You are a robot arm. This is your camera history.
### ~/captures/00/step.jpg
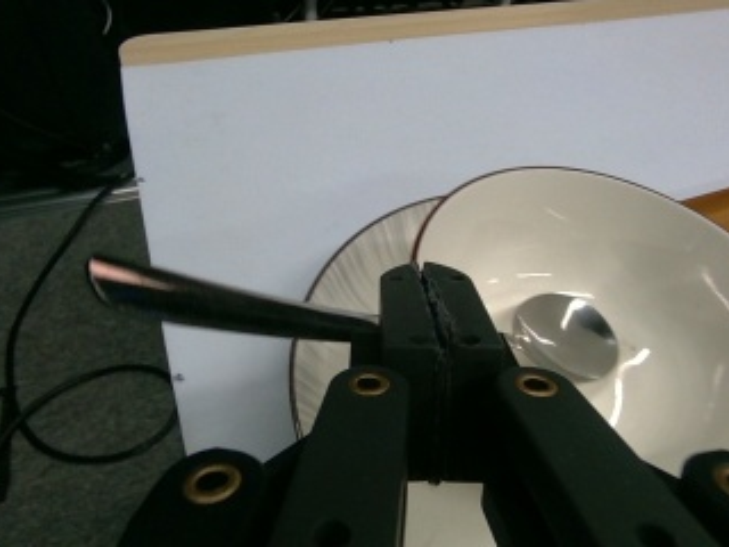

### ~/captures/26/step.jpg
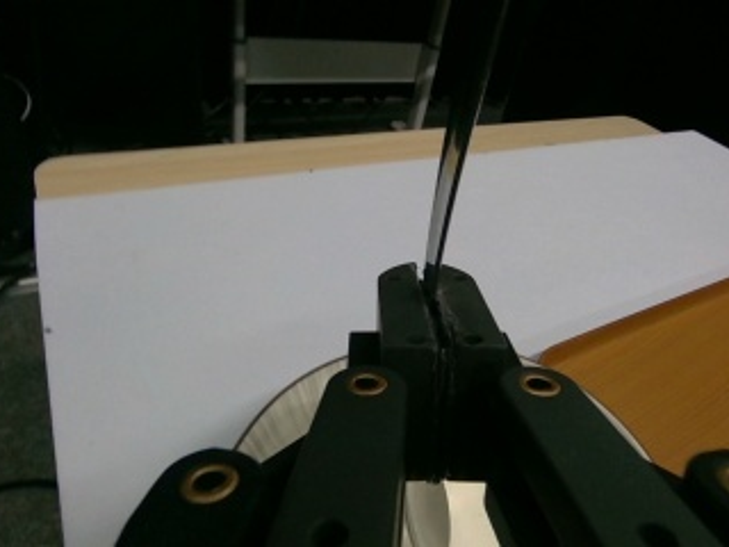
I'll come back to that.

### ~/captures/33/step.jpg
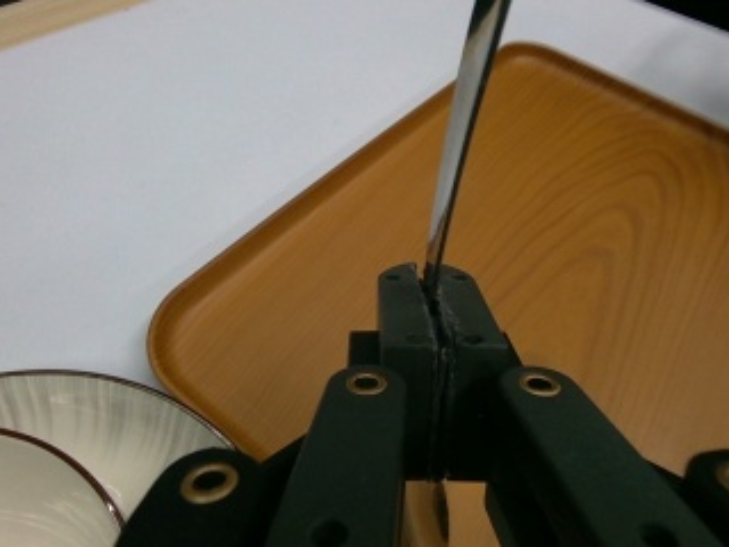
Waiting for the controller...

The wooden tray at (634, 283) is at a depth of 26.4 centimeters.
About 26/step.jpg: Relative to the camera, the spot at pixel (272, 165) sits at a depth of 45.5 centimeters.
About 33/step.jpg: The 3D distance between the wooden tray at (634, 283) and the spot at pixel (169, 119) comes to 29.1 centimeters.
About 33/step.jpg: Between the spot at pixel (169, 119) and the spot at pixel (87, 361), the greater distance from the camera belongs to the spot at pixel (169, 119).
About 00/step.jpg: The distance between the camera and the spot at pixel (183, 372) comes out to 19.9 centimeters.
